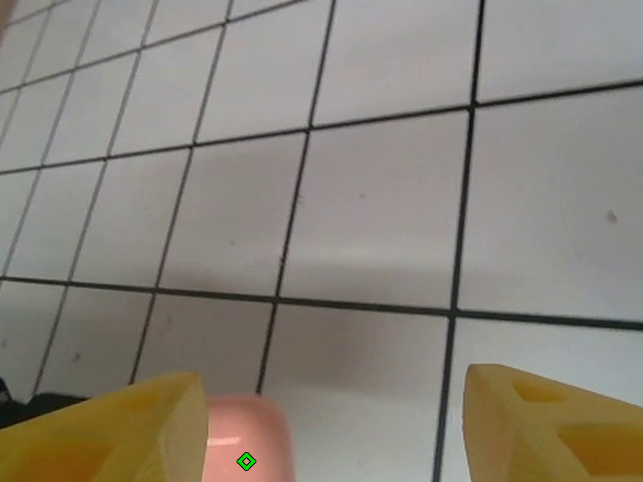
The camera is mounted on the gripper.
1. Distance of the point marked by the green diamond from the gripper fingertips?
92mm
